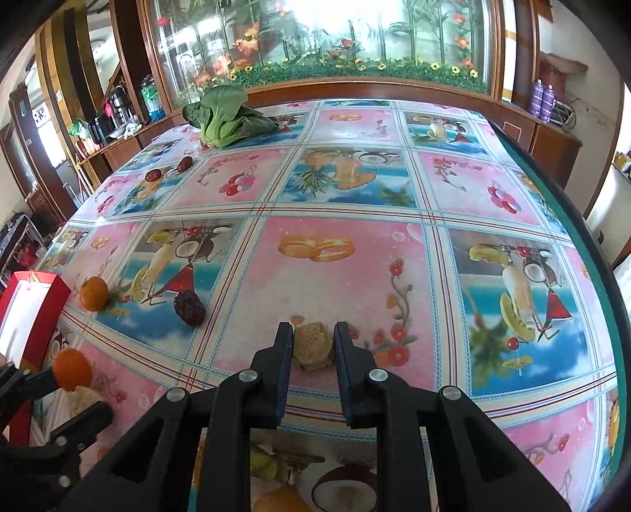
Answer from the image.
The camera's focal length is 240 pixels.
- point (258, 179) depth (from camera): 9.6 in
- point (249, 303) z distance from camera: 5.8 in
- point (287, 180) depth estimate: 9.1 in
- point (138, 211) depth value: 9.9 in
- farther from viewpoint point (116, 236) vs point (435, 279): point (116, 236)
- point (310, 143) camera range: 11.5 in
